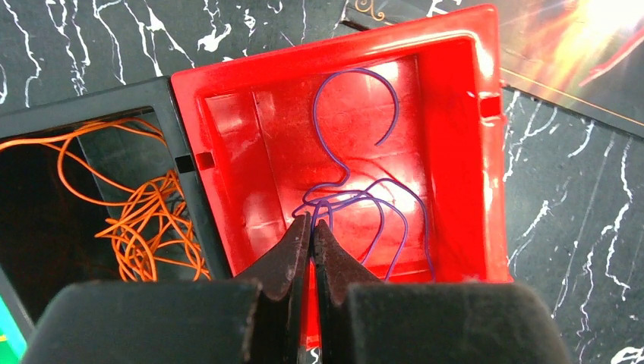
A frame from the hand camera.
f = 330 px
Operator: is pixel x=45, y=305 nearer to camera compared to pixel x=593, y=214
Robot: yes
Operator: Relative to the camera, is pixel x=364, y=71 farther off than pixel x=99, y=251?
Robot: no
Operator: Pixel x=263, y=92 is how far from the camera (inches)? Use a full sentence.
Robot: The range from the camera to pixel x=263, y=92 is 7.7 inches.
